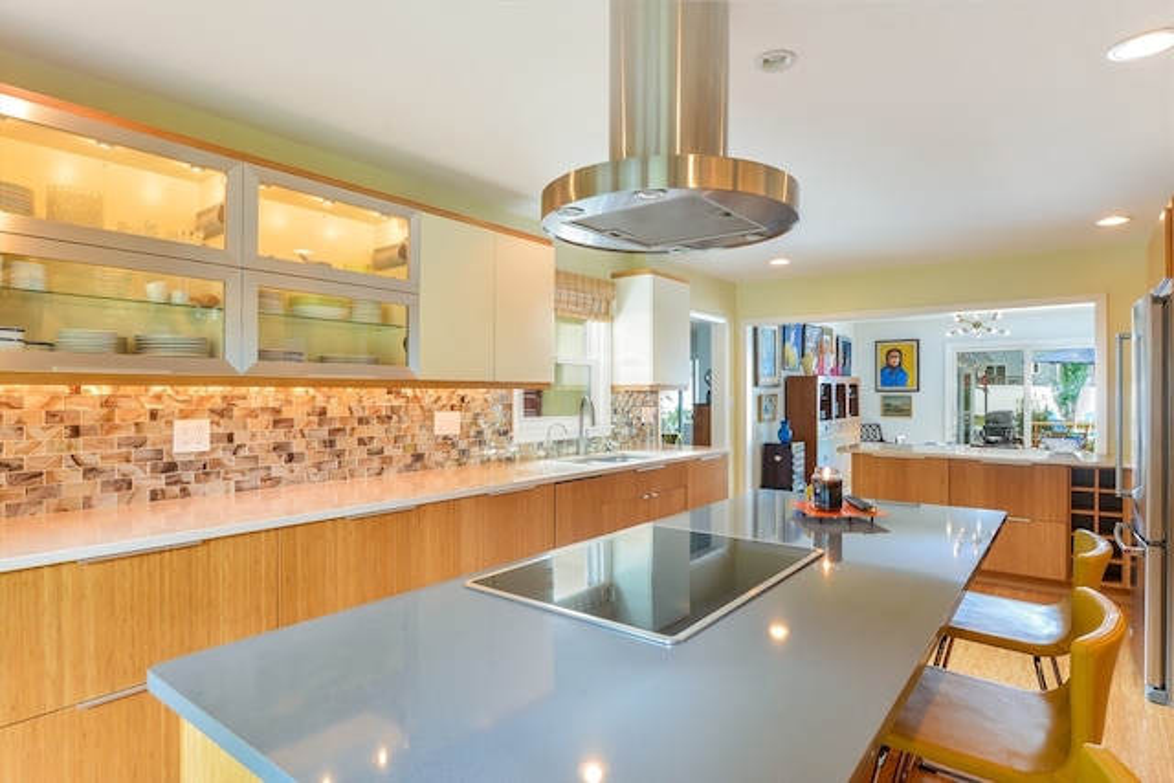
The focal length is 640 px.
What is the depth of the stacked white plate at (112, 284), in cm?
213.1
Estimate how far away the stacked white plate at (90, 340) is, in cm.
205.3
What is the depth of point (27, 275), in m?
1.954
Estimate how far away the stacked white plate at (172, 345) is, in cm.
220.5
